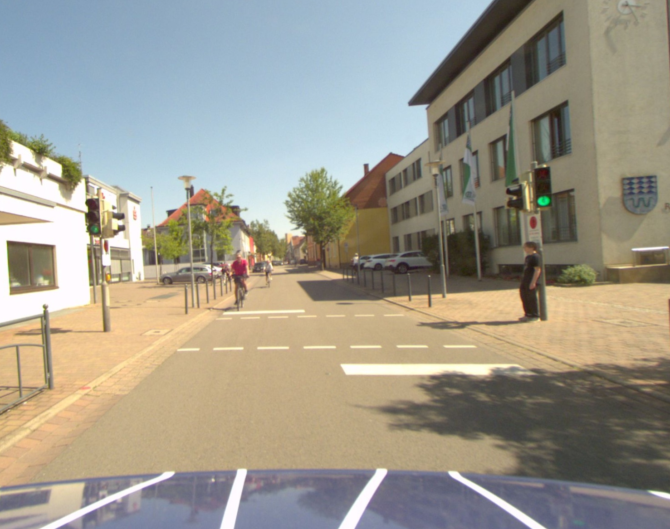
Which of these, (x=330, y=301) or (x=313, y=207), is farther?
(x=313, y=207)

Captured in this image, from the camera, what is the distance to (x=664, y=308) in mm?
11384

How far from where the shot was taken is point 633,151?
16328 mm

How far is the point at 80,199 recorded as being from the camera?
14.8 m

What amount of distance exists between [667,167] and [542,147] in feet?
13.9

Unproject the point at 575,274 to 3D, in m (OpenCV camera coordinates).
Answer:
(7.63, 0.32, 15.94)

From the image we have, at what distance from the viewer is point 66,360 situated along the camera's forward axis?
6305 mm

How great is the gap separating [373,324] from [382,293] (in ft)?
24.7

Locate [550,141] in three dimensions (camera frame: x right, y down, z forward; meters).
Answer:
(8.29, -4.96, 19.14)

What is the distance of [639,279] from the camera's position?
15.9m

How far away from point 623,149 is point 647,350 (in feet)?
36.7

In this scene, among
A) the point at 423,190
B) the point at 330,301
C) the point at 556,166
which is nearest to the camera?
the point at 330,301

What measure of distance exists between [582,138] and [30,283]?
759 inches

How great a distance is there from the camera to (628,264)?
1637 centimetres

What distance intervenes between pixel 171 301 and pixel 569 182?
16.3 meters

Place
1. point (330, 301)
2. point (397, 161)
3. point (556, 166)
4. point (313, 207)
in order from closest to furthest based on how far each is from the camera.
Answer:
point (330, 301) < point (556, 166) < point (313, 207) < point (397, 161)

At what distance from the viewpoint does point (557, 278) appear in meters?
18.8

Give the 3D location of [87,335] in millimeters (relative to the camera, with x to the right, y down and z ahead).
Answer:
(-5790, 1679, 8600)

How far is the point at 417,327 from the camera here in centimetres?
1010

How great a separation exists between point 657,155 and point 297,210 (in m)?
32.6

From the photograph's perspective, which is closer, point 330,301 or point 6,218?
point 6,218

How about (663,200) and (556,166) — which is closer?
(663,200)

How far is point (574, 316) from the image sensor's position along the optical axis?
1088 cm
